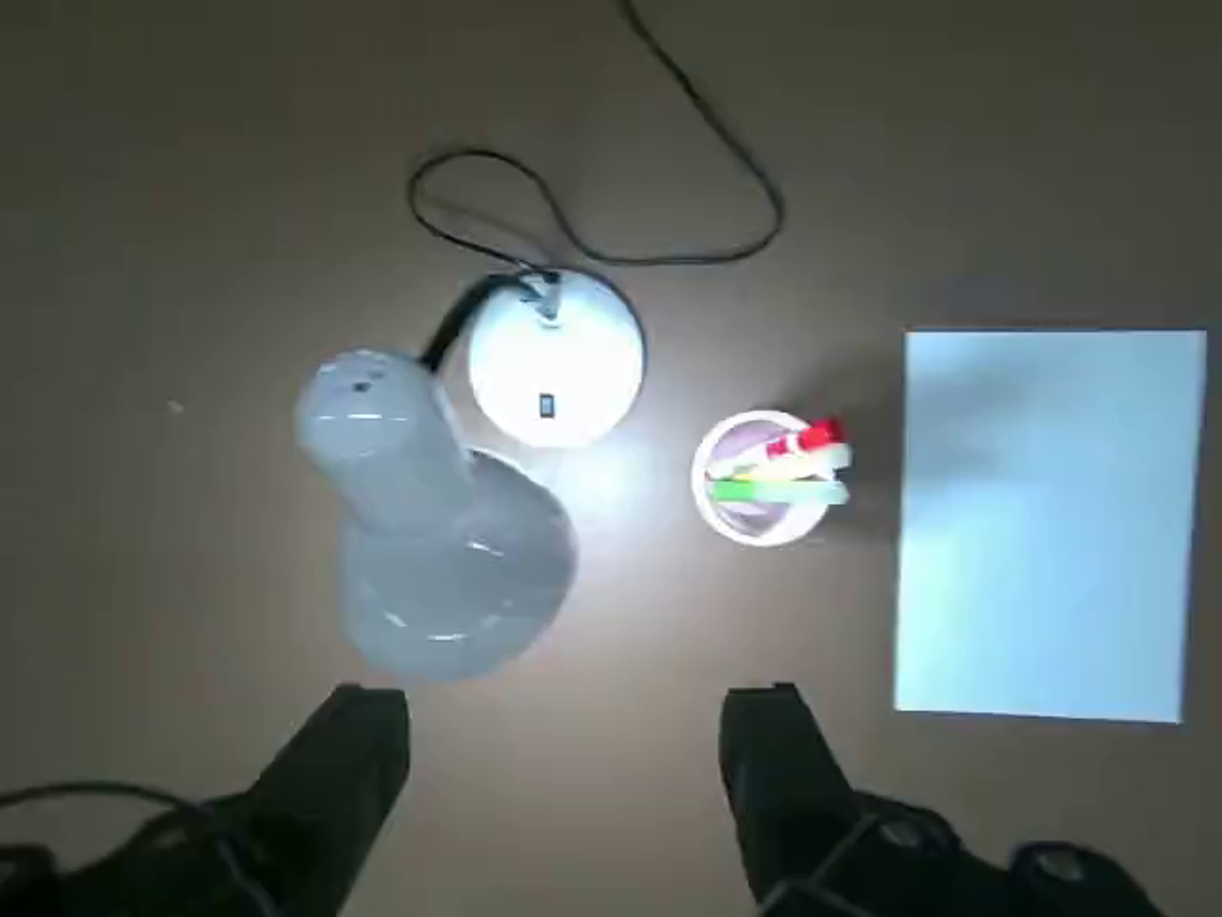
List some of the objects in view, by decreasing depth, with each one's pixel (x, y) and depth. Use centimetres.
- light blue paper sheet: [1049, 478], 55.6 cm
- green marker: [720, 490], 54.3 cm
- white cup: [749, 524], 52.8 cm
- yellow marker: [825, 463], 46.1 cm
- red marker: [821, 434], 45.0 cm

